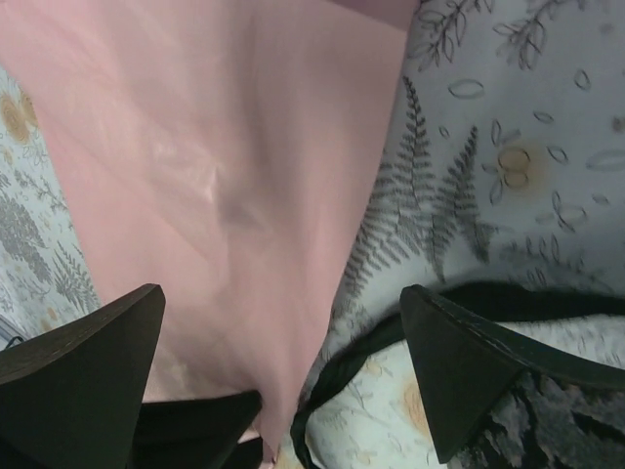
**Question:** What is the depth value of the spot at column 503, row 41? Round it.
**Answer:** 13 cm.

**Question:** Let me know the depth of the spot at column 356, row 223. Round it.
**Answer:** 18 cm.

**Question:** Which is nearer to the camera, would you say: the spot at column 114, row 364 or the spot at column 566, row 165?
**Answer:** The spot at column 114, row 364.

